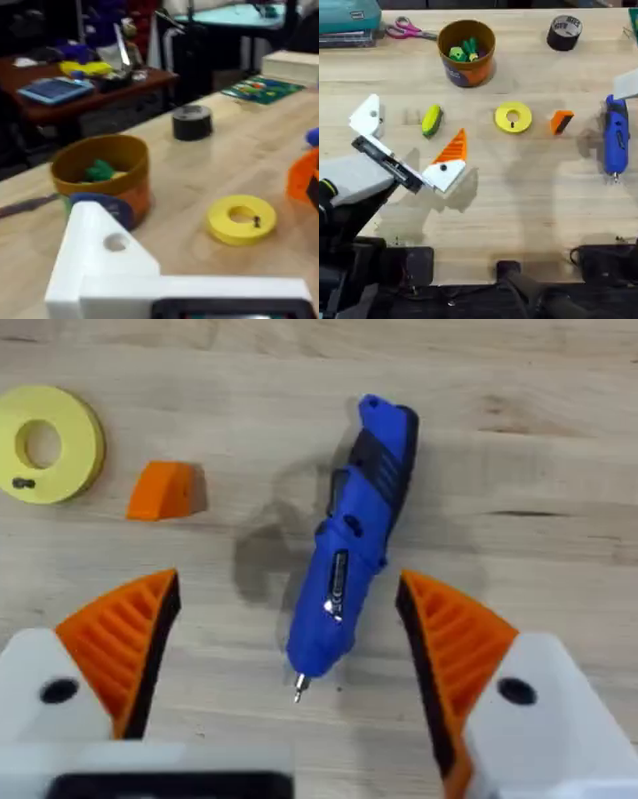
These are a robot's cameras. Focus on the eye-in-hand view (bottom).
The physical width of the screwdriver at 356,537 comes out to 5.5cm.
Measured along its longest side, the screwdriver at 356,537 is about 20.5cm.
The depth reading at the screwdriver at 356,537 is 33.9cm.
